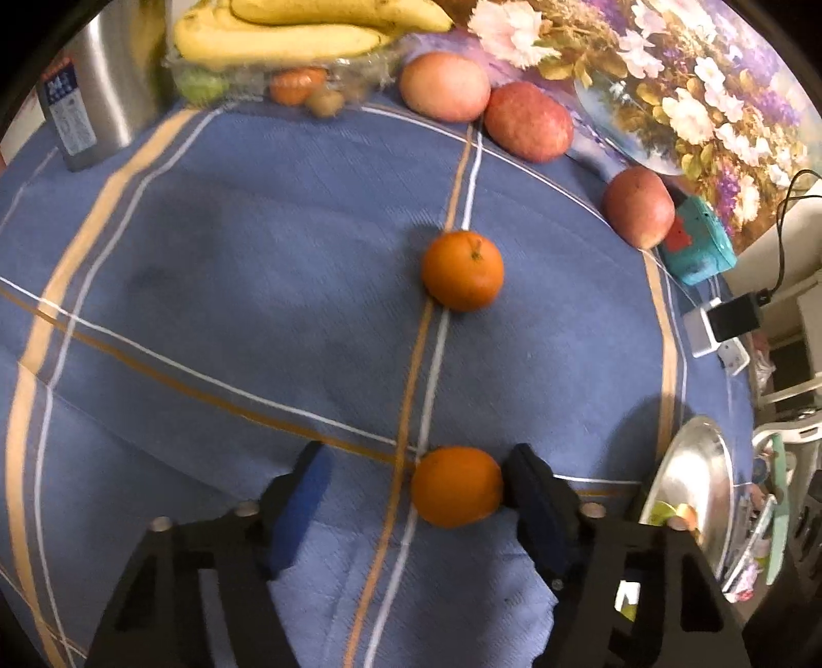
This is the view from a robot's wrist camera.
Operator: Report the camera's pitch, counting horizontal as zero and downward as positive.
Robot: 65°.
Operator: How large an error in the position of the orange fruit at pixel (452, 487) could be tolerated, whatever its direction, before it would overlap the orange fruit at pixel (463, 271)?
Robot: 6 centimeters.
